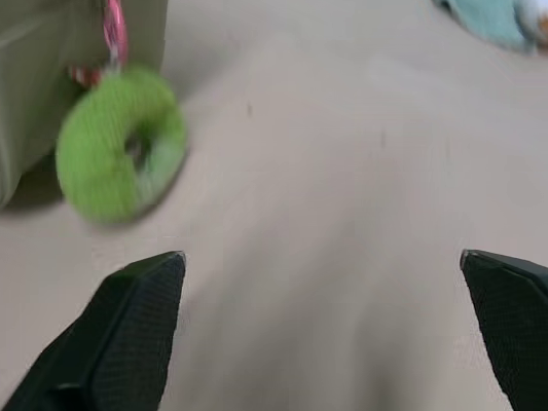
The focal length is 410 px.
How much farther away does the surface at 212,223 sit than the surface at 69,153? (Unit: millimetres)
28
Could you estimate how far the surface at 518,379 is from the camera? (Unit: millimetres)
77
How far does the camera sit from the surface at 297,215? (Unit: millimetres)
214
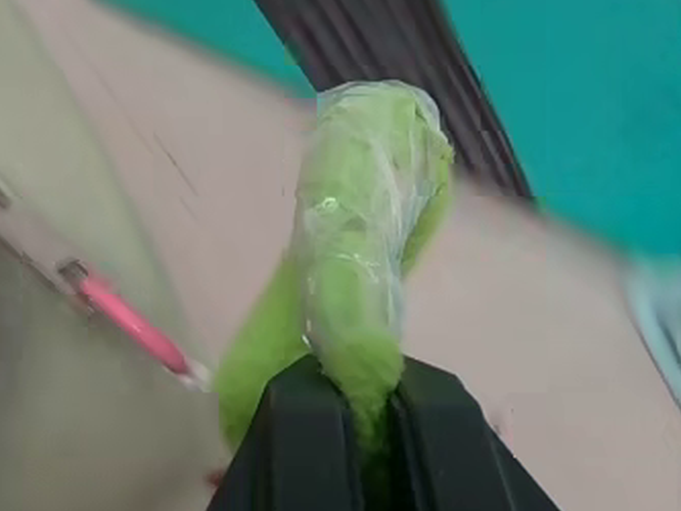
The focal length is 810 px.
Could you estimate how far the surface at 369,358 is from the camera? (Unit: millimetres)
81
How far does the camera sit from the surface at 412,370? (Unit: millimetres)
85
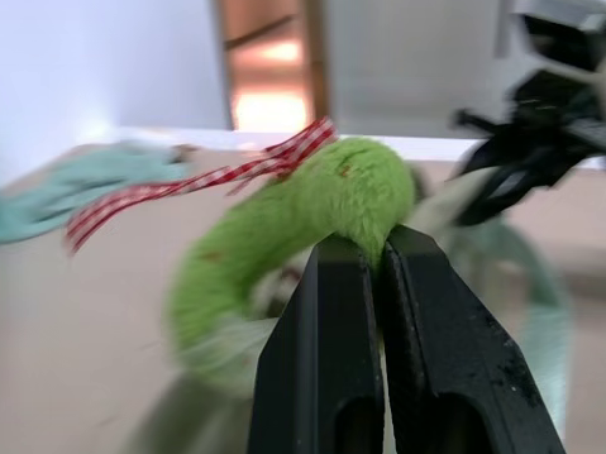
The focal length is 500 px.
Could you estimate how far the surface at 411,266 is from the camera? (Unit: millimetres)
76
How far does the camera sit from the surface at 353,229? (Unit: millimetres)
88
